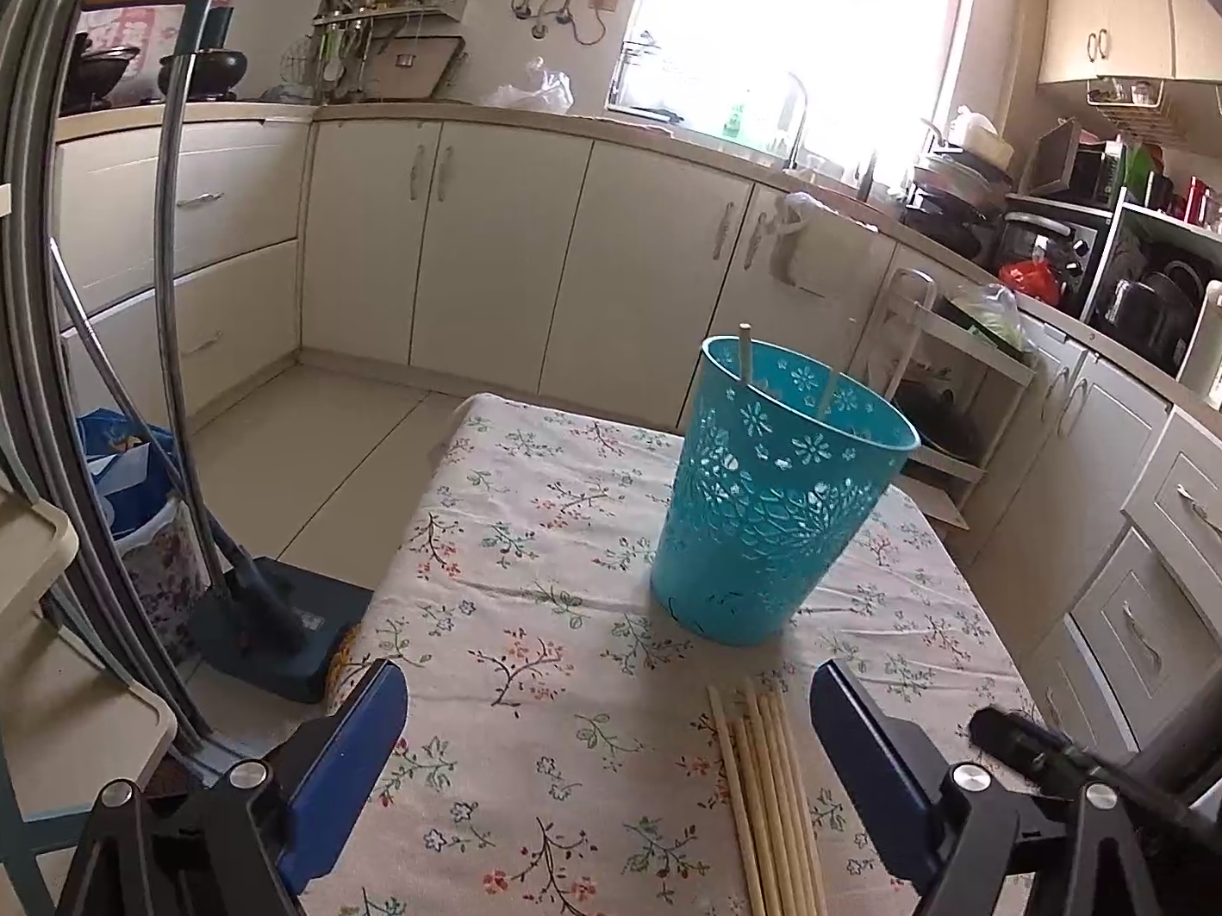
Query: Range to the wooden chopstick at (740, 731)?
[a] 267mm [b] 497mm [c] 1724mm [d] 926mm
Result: [a] 267mm
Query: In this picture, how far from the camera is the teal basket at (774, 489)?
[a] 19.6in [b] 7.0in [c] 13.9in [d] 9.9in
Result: [d] 9.9in
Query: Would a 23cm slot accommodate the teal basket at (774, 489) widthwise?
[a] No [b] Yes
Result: [b] Yes
